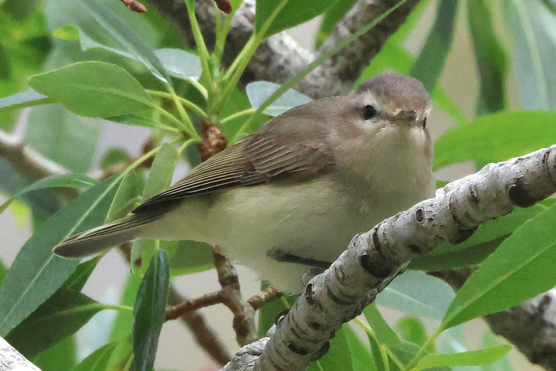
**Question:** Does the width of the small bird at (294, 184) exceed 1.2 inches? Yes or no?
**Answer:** yes

